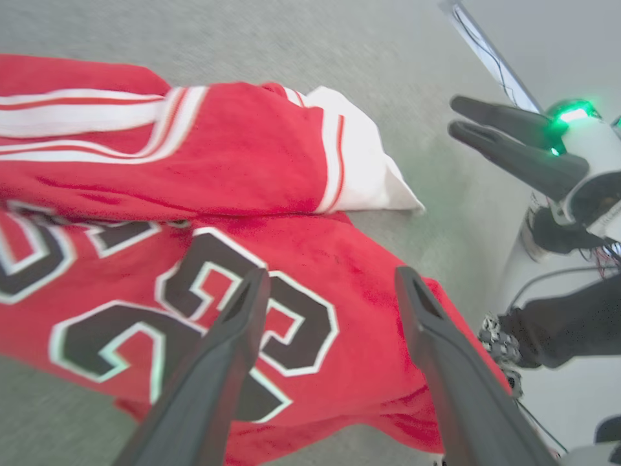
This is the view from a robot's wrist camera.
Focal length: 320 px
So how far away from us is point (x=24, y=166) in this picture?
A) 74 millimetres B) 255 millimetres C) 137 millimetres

C

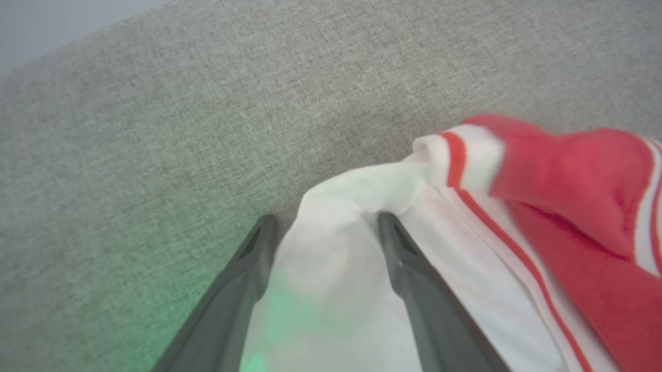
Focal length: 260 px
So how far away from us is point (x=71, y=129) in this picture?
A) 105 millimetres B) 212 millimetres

A

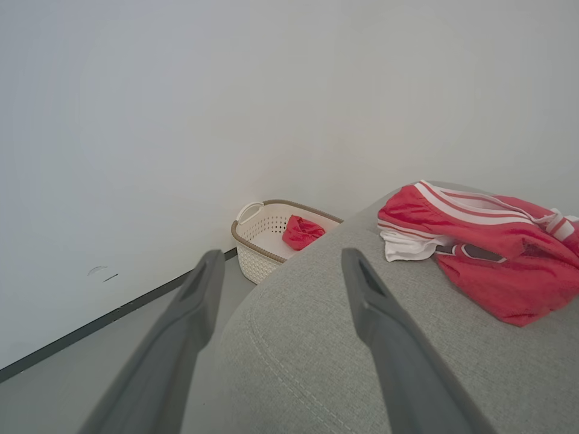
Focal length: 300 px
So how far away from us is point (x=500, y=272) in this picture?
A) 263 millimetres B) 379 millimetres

A

